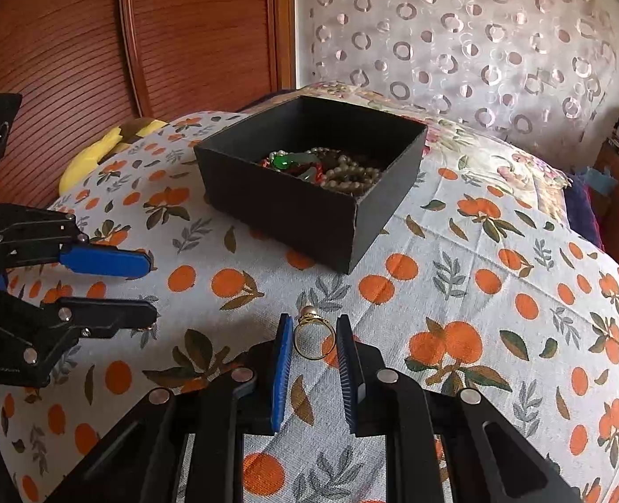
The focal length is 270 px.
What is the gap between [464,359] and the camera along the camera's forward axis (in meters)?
0.121

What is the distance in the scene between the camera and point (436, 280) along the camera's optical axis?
15.6cm

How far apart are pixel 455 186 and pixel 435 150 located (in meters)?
0.747

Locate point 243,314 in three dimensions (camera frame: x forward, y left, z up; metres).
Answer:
(0.145, 0.037, -0.035)

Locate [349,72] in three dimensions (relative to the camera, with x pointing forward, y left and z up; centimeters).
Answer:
(178.8, -30.7, 141.0)

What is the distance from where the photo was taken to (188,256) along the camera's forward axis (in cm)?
17.6

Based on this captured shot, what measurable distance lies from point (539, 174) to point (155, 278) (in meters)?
1.266

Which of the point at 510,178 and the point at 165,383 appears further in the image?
the point at 510,178

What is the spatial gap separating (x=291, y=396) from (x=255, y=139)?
0.193m

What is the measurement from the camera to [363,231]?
0.144 m

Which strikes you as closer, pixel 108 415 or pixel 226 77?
pixel 108 415

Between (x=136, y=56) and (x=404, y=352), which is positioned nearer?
(x=404, y=352)

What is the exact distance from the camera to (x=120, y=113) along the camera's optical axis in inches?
25.70

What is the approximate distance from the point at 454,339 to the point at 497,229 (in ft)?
0.381

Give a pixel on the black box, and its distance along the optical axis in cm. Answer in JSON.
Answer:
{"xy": [298, 196], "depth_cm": 13.8}

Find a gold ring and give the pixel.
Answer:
[314,338]

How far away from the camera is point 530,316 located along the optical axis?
0.132 metres

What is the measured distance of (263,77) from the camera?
1103 mm

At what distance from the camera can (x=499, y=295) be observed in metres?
0.145
